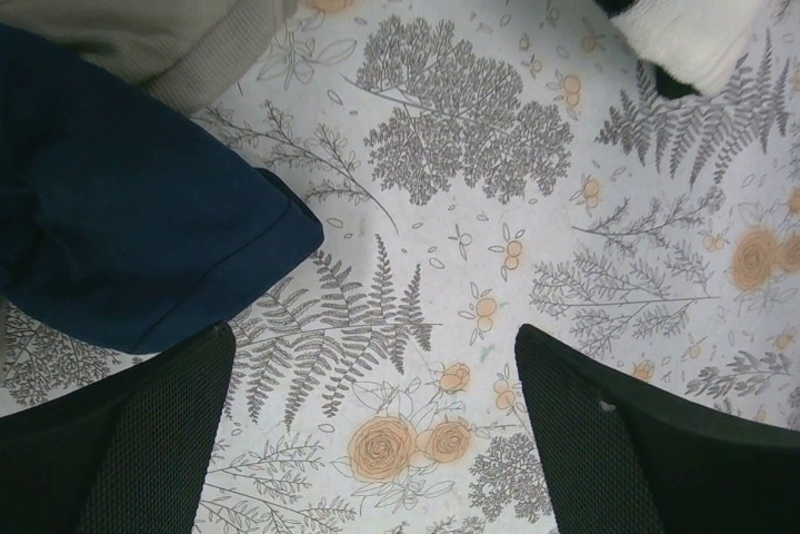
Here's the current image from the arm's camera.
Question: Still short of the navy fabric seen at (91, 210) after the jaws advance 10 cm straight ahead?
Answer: nope

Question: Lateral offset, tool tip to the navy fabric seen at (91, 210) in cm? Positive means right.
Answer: -10.8

